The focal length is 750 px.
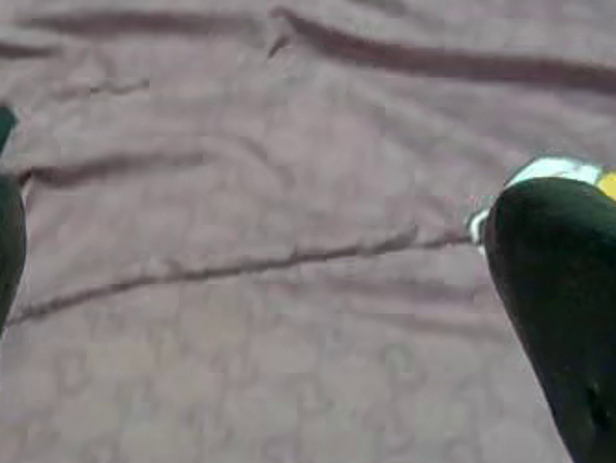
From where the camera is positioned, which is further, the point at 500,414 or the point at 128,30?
the point at 128,30

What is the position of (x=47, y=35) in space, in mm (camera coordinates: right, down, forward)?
(-145, -109, 396)

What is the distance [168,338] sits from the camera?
27.0cm

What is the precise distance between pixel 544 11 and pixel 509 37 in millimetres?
58

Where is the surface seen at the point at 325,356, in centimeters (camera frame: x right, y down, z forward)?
(0.5, 4.4, 27.1)

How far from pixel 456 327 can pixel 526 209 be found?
7.71 inches

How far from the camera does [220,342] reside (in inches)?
10.65

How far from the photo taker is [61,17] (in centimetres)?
40.3

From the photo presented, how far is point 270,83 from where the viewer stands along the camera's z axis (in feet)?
1.247

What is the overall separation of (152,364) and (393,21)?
0.271m

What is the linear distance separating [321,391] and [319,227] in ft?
0.254

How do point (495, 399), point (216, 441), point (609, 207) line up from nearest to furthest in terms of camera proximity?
point (609, 207), point (216, 441), point (495, 399)

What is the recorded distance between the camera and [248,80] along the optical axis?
0.381 m

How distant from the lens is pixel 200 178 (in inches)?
13.08

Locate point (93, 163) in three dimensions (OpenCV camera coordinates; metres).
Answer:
(-0.096, -0.030, 0.325)

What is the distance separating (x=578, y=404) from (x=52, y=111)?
0.314 m

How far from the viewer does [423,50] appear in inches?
16.59

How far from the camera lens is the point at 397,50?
0.419 metres

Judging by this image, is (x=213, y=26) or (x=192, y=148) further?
(x=213, y=26)

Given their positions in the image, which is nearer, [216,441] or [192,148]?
[216,441]

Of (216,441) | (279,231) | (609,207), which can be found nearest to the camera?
(609,207)

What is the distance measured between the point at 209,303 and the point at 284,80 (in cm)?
14.9

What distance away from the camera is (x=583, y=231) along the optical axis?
84 mm
